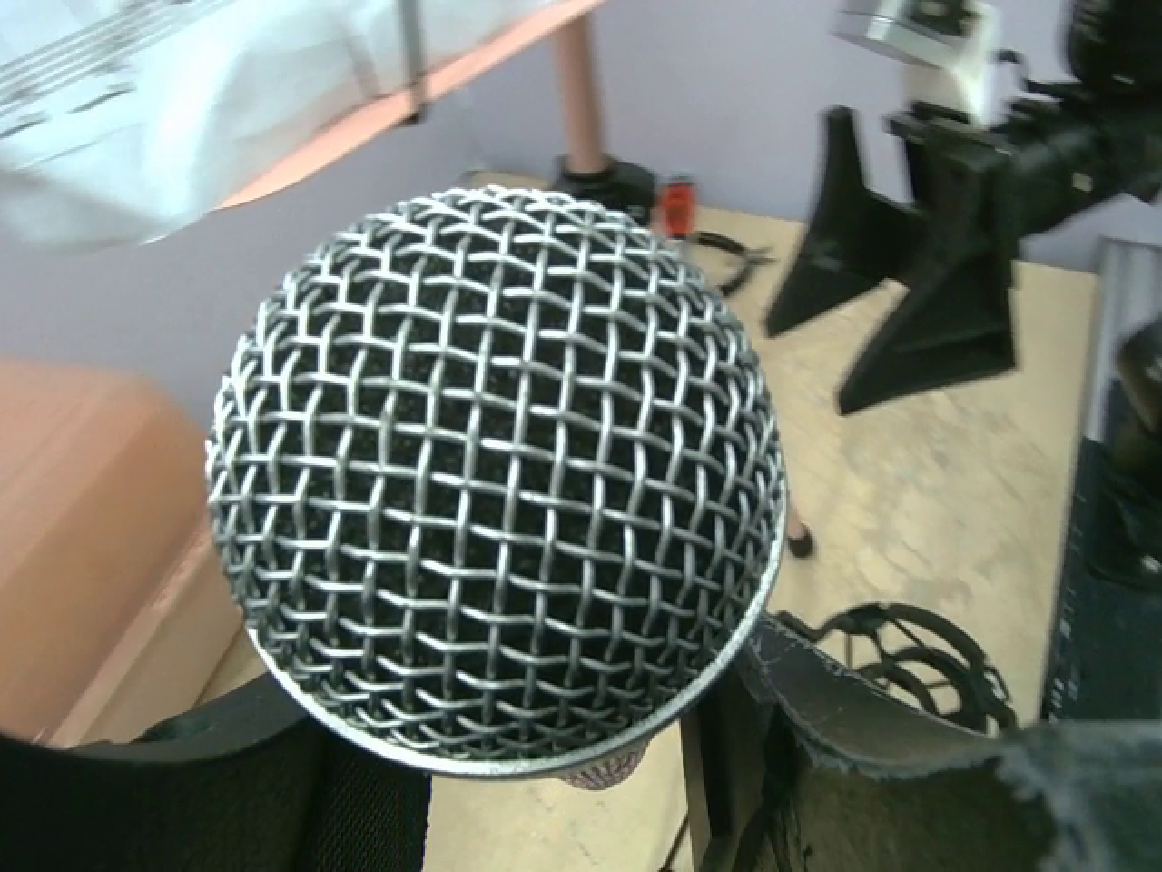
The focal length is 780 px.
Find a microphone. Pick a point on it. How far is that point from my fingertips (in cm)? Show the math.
Where the fingertips would meet: pixel (576, 575), depth ≈ 14.8 cm
Microphone: pixel (496, 480), depth ≈ 7.2 cm
Ahead = object depth - fingertip depth = 7.2 - 14.8 = -7.6 cm
Right of the fingertips ≈ -0.3 cm
Down from the fingertips ≈ -2.2 cm
Distance = √(ahead² + right² + down²) = √((-7.6)² + (-0.3)² + (-2.2)²) = 7.9 cm
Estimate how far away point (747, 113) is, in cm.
81.7
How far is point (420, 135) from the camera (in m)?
0.92
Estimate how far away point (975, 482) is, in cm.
60.8
